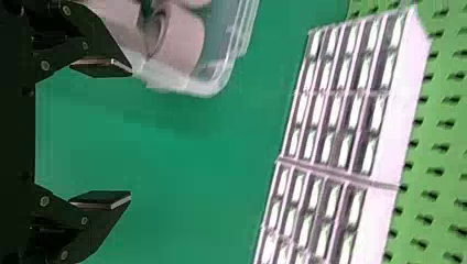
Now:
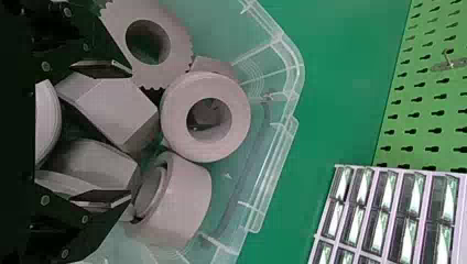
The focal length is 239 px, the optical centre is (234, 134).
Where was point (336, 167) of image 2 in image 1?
[309, 34]
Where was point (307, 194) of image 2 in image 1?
[285, 58]
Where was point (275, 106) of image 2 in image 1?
out of view
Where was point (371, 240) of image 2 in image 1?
[338, 81]
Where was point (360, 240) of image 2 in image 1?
[329, 84]
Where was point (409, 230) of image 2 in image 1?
[365, 65]
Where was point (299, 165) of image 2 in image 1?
[275, 32]
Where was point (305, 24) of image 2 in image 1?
out of view
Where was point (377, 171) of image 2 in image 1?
[343, 27]
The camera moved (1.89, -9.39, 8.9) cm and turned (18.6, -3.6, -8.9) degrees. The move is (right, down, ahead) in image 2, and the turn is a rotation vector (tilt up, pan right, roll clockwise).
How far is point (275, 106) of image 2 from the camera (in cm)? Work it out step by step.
Same point in image 1: out of view, so can't triangulate
Depth: about 28.0 cm
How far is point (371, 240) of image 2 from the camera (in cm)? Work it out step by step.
Same point in image 1: (338, 81)
Lens distortion: small
Without the rotation = (338, 81) rotated by (-18.6, 3.6, 8.9) degrees = (357, 177)
Disparity in y = 177 - 240 = -63 px
Pixels from centre = 177 - 134 = 43 px
Depth = (focal length * move down - pixels from centre * move ahead) / disparity = (239 * (-9.39) - 43 * 8.9) / (-63) = (-2244.21 - 382.7) / (-63) = -2626.91 / (-63) = 41.7 cm
